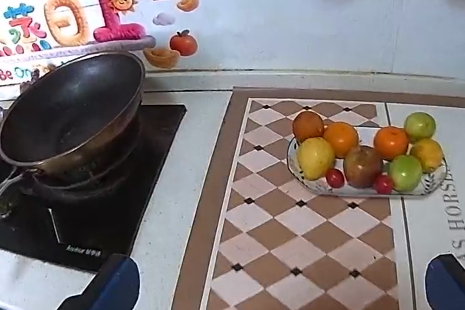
Question: To get to the wok in this view, which way must the lemon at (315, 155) slide, left or right?
Answer: left

Question: With the gripper fingers opening to 3 centimetres, is the lemon too wide to fit between them?
Answer: yes

